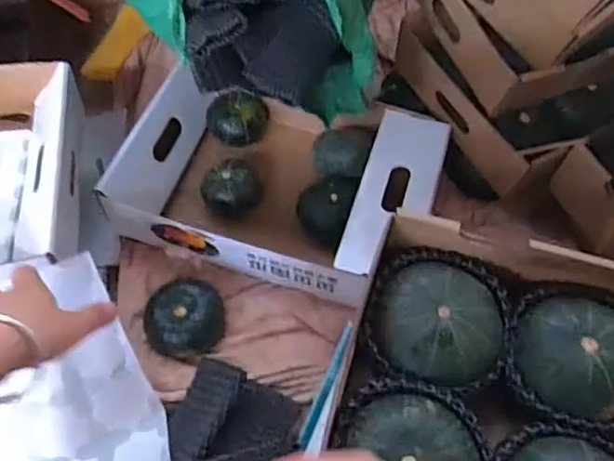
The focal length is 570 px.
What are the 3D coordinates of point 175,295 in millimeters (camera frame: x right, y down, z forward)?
(-150, 74, 654)

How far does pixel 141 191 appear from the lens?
2.353 feet

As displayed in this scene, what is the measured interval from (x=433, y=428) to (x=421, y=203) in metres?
0.326

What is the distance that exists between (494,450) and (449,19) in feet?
1.632

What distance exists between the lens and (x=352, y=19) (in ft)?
2.028

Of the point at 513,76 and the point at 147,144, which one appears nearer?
the point at 513,76

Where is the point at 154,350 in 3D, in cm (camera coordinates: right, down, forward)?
(-17.2, 13.6, 64.8)

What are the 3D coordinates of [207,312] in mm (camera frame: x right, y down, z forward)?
(-112, 93, 649)

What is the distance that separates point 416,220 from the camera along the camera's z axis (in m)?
0.482

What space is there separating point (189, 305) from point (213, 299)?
28mm

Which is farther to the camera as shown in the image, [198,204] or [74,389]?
[198,204]

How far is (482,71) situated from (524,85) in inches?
2.26

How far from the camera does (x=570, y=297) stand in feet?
1.579

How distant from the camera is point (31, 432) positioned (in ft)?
1.953

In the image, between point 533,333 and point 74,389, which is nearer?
point 533,333

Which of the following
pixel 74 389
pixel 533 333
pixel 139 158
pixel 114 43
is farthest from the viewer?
pixel 114 43

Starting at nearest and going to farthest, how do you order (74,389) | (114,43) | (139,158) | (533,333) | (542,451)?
1. (542,451)
2. (533,333)
3. (74,389)
4. (139,158)
5. (114,43)

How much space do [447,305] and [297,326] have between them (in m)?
0.255

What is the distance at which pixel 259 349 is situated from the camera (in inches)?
26.27

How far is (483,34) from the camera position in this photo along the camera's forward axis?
2.167ft

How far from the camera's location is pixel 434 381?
444 millimetres

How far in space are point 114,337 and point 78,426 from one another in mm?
106

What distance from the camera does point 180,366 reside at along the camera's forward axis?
2.107 ft
